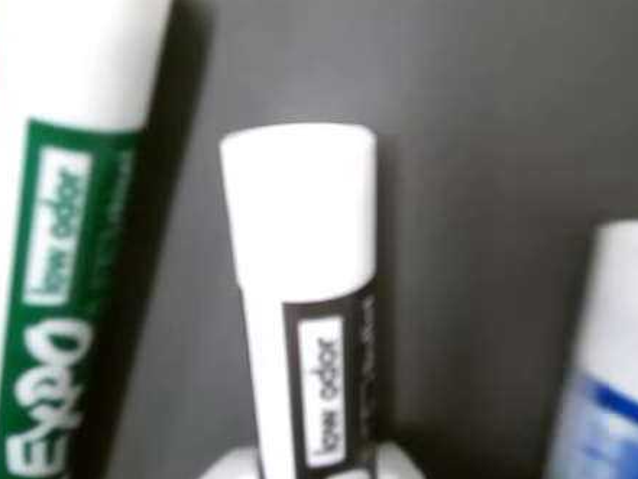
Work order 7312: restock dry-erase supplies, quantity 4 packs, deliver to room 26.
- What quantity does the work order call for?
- 4 packs
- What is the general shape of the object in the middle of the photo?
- It is roughly cylindrical, like a tube with a flat-ended top.
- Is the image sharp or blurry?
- The image is somewhat blurry, with soft edges.
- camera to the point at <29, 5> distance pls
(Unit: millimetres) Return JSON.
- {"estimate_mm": 54}
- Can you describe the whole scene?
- Low-odor markers with white caps are seen against a dark grey surface. One with a green label is on the left, one with a black label is in the middle, and a partly visible white and blue object is at the right edge. Pale gripper tips show at the bottom, around the middle marker.
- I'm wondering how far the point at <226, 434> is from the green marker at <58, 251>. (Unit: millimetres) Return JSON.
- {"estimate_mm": 48}
